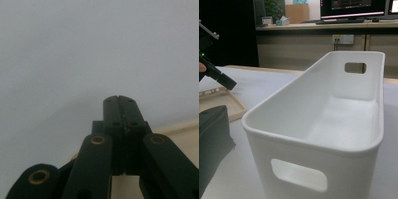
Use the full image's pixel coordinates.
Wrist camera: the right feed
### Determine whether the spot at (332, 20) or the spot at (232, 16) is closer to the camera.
the spot at (232, 16)

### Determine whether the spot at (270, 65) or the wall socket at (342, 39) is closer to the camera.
the wall socket at (342, 39)

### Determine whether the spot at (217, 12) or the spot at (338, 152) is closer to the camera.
the spot at (338, 152)

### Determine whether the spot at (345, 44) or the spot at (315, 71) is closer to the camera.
the spot at (315, 71)

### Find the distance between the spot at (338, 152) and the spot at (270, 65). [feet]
6.1 ft

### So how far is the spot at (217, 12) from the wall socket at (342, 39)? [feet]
3.4 ft

